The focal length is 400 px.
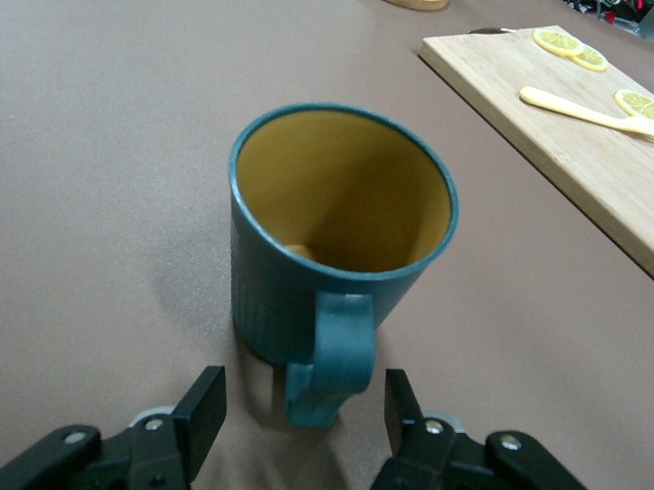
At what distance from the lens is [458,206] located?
0.460ft

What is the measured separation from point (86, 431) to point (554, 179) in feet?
1.153

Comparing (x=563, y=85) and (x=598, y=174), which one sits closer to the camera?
(x=598, y=174)

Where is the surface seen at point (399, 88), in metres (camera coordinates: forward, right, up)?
(0.364, 0.063, 0.148)

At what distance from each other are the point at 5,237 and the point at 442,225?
0.215 m

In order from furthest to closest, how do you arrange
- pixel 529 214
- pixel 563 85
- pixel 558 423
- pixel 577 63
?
1. pixel 577 63
2. pixel 563 85
3. pixel 529 214
4. pixel 558 423

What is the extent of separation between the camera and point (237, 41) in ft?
1.154

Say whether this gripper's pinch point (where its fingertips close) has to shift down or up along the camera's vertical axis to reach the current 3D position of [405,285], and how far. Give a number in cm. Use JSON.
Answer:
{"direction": "up", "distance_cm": 5.0}

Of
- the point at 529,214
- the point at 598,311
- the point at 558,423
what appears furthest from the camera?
the point at 529,214

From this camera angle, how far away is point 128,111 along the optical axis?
10.68 inches

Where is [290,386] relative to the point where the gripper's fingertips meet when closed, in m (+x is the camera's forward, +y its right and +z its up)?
(0.003, -0.006, 0.004)

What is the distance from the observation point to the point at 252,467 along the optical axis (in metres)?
0.166

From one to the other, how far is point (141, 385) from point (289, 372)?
6.6cm

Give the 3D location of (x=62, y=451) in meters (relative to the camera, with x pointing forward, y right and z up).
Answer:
(0.098, -0.067, -0.050)

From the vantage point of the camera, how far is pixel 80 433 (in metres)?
0.104

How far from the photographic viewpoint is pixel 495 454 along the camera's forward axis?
0.100m

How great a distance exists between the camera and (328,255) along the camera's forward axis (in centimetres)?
23.0

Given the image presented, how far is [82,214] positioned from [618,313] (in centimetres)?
33.7

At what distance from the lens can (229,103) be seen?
11.79 inches

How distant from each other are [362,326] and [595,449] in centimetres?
17.4

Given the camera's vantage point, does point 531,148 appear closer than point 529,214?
No

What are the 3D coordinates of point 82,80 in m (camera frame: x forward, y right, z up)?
(0.280, -0.177, 0.121)

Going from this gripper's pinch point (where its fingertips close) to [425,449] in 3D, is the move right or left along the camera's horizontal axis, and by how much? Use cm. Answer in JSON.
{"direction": "right", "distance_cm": 3.5}

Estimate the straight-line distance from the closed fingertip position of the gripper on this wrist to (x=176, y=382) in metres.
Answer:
0.061

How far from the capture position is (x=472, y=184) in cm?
30.5

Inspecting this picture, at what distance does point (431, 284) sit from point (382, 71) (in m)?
0.232

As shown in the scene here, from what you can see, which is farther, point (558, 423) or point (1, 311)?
point (558, 423)
